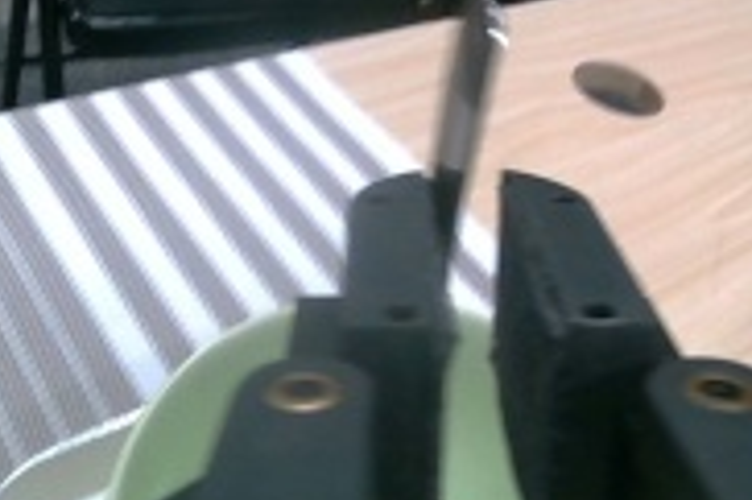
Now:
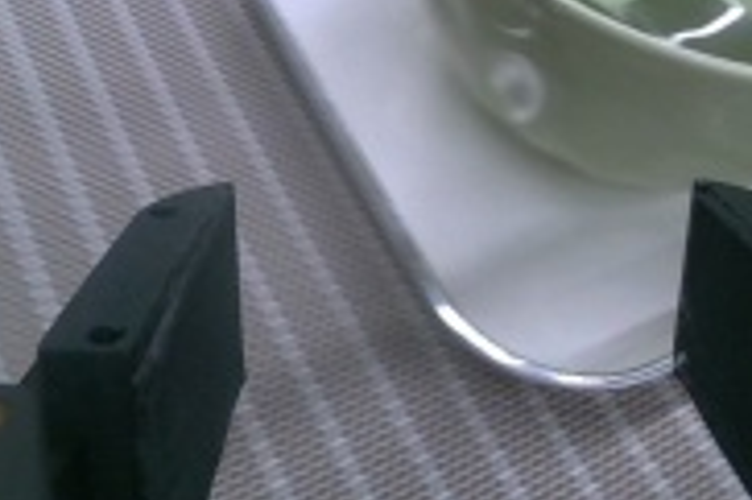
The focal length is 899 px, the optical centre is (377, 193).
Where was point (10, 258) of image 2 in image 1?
out of view
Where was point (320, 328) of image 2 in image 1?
out of view
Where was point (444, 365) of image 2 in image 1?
out of view
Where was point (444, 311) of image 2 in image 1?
out of view
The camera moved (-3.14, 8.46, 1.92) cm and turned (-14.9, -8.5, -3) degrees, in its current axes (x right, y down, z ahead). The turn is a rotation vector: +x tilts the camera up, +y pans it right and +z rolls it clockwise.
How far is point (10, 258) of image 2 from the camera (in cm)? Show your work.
In image 1: out of view, so can't triangulate
Depth by eye ≈ 17.8 cm
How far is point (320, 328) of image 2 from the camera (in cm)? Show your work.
In image 1: out of view, so can't triangulate
Depth by eye ≈ 17.7 cm
